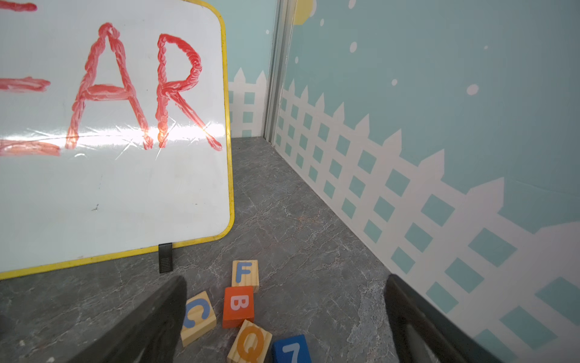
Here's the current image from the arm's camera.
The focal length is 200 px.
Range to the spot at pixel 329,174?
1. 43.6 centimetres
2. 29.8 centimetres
1
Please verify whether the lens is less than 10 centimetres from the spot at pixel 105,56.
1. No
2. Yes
1
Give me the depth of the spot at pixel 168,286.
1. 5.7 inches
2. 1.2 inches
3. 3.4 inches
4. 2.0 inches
3
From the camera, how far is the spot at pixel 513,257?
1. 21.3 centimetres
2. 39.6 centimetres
1
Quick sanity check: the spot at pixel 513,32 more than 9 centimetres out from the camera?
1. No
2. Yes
2
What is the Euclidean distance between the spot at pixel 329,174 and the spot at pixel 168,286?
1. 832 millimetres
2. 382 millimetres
2
